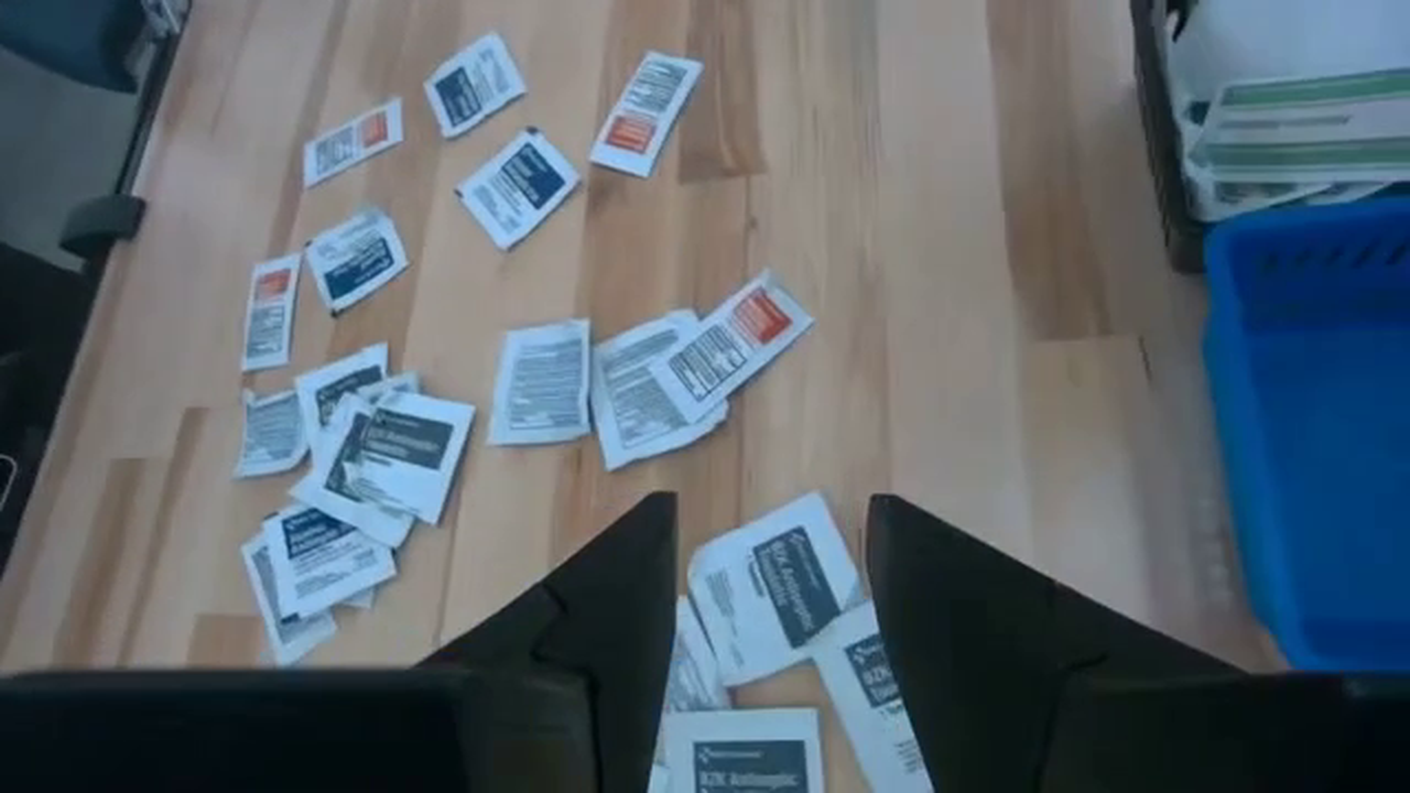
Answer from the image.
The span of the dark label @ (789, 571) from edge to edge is 0.02 metres.
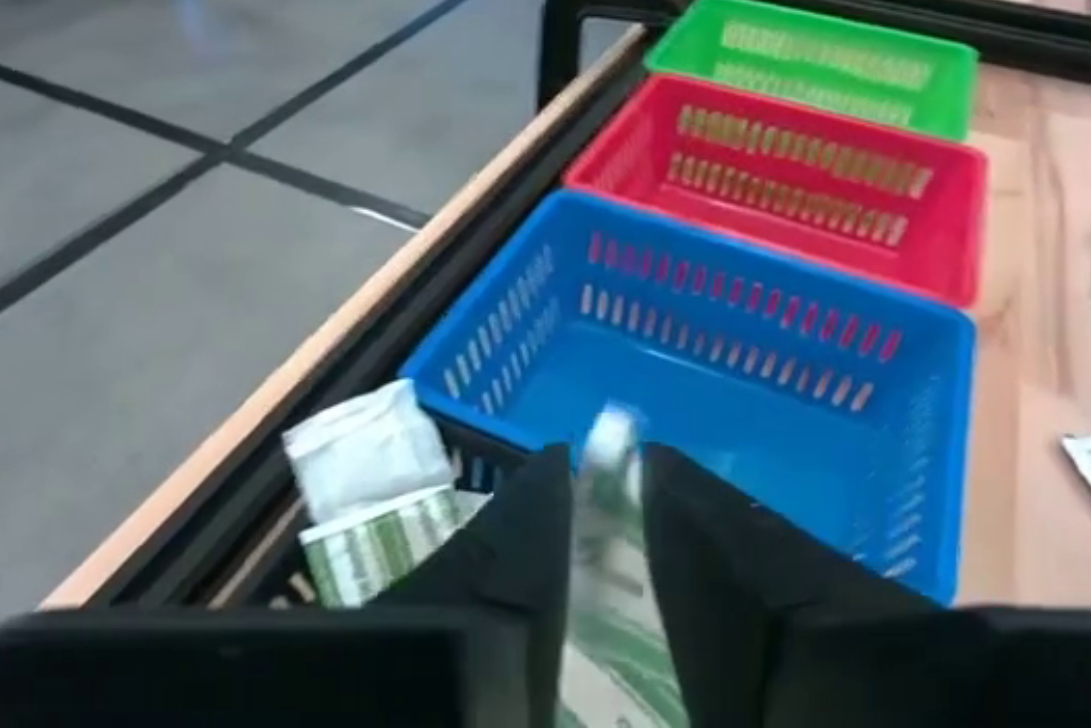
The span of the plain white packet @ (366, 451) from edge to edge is 0.03 metres.
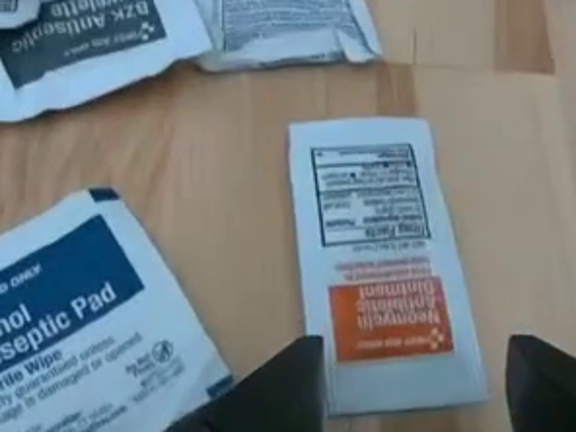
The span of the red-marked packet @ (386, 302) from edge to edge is 0.03 metres.
